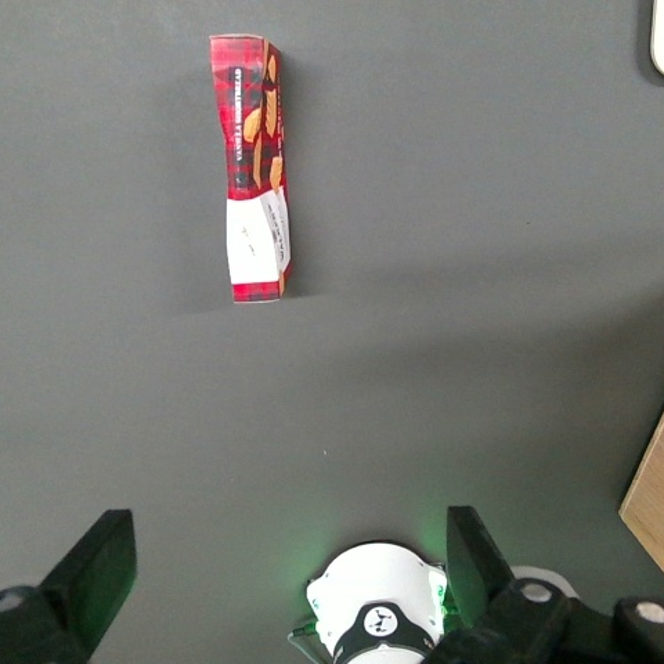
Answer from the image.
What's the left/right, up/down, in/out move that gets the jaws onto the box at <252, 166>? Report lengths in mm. left by 44; up by 143; forward by 287
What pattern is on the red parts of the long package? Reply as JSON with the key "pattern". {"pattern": "plaid"}
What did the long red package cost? Can't tell from the photo.
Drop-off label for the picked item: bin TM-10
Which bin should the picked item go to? bin TM-10
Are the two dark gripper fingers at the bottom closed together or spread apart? They're spread apart, with a wide gap between them.
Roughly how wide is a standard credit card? A standard credit card is about 85.6 mm wide.
